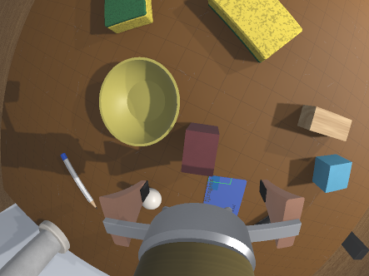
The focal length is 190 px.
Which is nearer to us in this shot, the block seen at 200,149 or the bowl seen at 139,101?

Should be the block.

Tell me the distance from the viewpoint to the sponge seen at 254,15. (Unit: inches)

About 6.8 in.

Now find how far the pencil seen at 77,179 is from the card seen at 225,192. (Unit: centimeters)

They're about 24.1 cm apart.

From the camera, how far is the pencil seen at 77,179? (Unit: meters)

That's 0.283 m.

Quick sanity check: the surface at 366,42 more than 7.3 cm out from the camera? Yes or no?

Yes.

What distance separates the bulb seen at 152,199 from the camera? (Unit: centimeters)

Approximately 24.3 cm.

